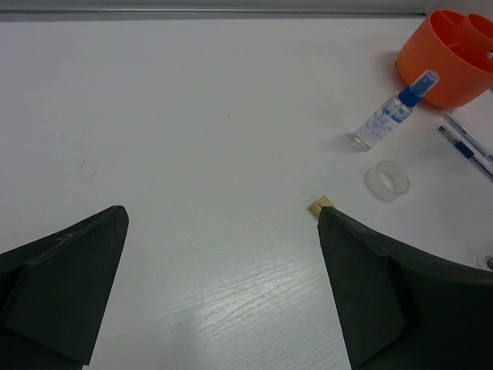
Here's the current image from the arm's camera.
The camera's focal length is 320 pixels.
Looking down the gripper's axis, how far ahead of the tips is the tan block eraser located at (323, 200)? about 12.9 centimeters
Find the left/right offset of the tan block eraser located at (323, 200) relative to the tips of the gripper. right by 10.8 centimeters
